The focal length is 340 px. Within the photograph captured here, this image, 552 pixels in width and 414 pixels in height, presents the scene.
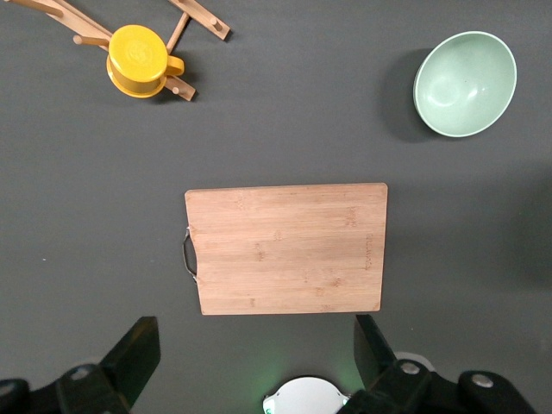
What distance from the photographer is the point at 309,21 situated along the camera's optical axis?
0.477 meters

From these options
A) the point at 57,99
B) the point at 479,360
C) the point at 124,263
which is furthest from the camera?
the point at 479,360

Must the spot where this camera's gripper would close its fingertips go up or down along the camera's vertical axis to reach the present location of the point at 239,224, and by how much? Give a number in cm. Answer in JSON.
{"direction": "up", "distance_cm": 3.9}

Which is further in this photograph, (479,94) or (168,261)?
(168,261)

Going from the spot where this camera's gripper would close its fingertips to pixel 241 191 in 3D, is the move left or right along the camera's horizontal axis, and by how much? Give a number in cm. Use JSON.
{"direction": "left", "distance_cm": 5.0}

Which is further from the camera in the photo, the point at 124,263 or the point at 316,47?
the point at 124,263

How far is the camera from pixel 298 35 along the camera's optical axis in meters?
0.483

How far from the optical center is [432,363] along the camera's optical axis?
660 mm

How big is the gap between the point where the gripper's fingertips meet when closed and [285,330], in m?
0.509

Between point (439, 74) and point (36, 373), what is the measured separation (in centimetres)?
93.6

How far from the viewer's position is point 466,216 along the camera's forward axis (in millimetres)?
563

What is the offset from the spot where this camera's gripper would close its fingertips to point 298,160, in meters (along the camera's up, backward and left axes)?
(0.143, -0.376, -0.043)

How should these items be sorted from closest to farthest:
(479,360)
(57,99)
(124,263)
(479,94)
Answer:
(479,94)
(57,99)
(124,263)
(479,360)

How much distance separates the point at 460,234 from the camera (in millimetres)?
573

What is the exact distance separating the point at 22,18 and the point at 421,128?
613 millimetres

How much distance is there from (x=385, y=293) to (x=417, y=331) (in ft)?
0.356

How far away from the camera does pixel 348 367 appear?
66.8 cm

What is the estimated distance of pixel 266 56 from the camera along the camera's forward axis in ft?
1.616

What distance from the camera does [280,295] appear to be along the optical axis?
60.8 centimetres

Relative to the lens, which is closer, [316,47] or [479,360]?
[316,47]

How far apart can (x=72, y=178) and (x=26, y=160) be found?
0.256ft

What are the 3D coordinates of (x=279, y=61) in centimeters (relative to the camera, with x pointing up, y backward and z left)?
(22.1, -49.4, -0.1)

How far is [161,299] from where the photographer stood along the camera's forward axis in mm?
628

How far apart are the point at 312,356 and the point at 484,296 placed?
342 millimetres

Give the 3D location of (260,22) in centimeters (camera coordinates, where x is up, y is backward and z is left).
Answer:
(27.1, -47.9, 2.7)

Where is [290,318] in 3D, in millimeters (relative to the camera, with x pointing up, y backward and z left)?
(-205, -634, -22)

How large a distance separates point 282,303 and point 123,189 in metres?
0.342
